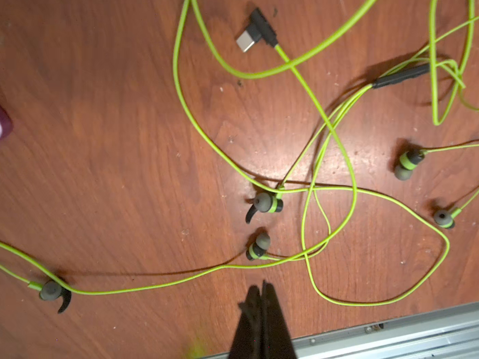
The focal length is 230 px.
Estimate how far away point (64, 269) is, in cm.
19.1
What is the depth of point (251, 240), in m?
0.196
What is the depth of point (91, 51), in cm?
12.9
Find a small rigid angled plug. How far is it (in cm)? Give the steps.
Pixel: (259, 31)
Edge pixels: (238, 45), (269, 24)
Span in the image = √((269 − 238)² + (45 − 24)²) = 37 px
Real span ≈ 2.0 cm
Depth = focal length × real span / span in the image = 230 × 2.0 / 37 = 12.4 cm
